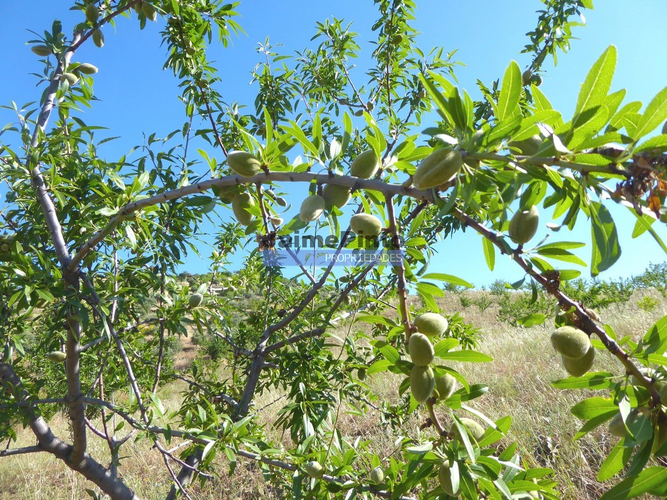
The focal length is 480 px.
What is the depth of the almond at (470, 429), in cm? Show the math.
Edge pixels: (450, 426), (485, 431)
Physical size: about 3.9 cm
Size in pixels = sqrt((485 - 450)^2 + (431 - 426)^2) = 35 px
Distance from the camera = focal length * physical size / size in pixels = 480 * 3.9 / 35 = 53.5 cm
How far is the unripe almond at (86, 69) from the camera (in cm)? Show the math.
Edge pixels: (78, 65), (97, 72)
Physical size: about 4.0 cm
Size in pixels = sqrt((97 - 78)^2 + (72 - 65)^2) = 20 px
Distance from the camera = focal length * physical size / size in pixels = 480 * 4.0 / 20 = 96.0 cm
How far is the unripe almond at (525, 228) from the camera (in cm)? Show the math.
Edge pixels: (522, 210), (522, 245)
Physical size: about 3.5 cm
Size in pixels = 245 - 210 = 35 px
Distance from the camera = focal length * physical size / size in pixels = 480 * 3.5 / 35 = 48.0 cm
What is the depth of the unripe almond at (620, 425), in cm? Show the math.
Edge pixels: (613, 435), (645, 407)
Physical size: about 4.3 cm
Size in pixels = sqrt((645 - 613)^2 + (435 - 407)^2) = 43 px
Distance from the camera = focal length * physical size / size in pixels = 480 * 4.3 / 43 = 48.0 cm
